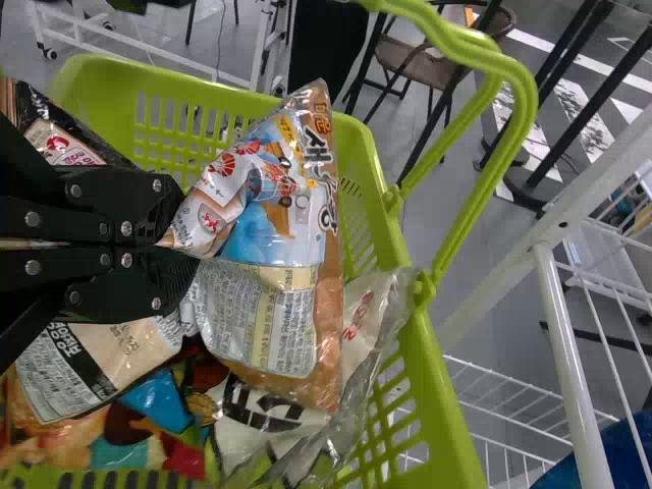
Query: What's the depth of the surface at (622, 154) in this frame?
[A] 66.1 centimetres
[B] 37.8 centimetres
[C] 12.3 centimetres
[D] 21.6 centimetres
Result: D
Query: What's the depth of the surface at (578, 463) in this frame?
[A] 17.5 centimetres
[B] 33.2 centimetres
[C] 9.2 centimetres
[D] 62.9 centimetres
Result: A
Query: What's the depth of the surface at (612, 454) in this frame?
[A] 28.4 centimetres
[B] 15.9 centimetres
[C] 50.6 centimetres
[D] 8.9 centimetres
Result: A
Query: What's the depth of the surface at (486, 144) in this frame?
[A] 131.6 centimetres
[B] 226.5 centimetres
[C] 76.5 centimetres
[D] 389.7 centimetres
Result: B
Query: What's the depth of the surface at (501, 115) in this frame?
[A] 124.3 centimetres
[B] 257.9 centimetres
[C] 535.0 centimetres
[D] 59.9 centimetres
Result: B
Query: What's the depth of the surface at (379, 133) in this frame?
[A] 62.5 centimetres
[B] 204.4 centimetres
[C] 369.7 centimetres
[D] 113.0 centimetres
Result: B
